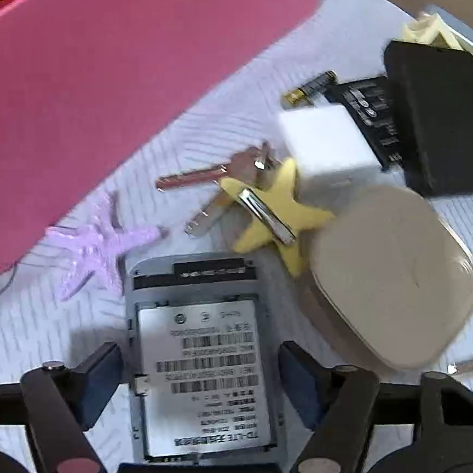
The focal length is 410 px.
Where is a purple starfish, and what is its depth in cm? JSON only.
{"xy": [95, 244], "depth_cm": 17.7}
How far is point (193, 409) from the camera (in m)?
0.118
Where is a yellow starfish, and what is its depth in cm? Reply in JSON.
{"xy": [299, 217], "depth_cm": 17.4}
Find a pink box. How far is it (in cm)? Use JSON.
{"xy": [19, 116], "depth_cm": 13.0}
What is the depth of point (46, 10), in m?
0.106
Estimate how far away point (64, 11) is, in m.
0.111
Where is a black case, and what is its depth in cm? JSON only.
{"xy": [442, 113], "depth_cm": 17.4}
